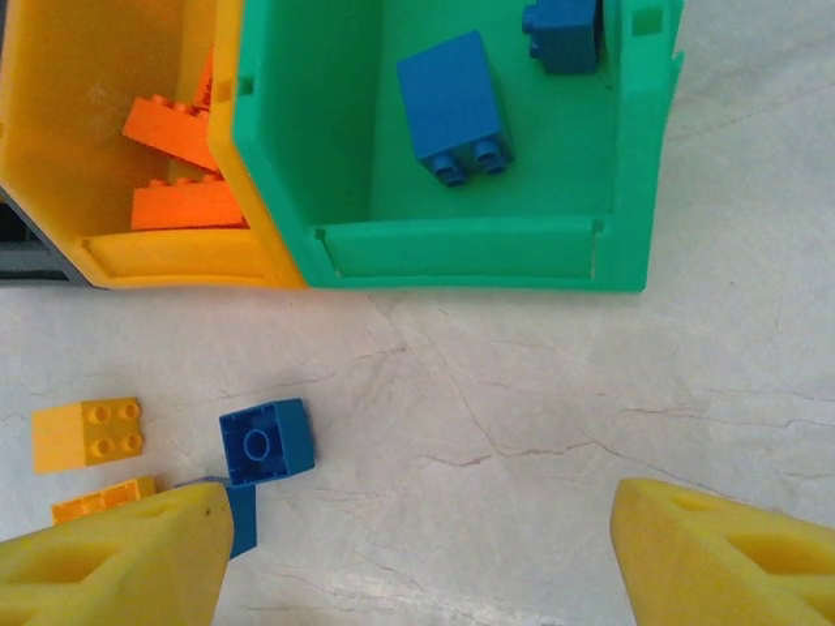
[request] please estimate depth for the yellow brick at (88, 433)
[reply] about 24.6 centimeters
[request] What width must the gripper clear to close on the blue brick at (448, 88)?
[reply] about 3.3 centimeters
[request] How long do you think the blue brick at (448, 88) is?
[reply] about 4.7 centimeters
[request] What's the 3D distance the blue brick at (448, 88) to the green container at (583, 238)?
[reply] about 7.4 centimeters
